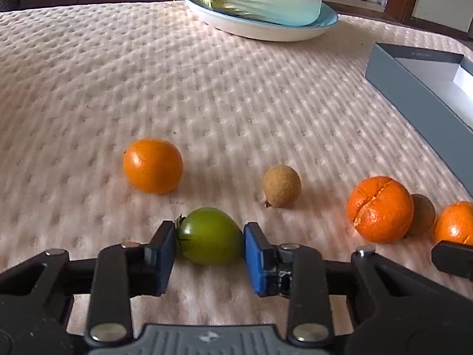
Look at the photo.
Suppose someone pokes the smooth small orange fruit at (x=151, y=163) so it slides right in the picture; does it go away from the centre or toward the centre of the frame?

toward the centre

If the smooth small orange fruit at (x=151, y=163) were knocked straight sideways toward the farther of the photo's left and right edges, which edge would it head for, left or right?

right

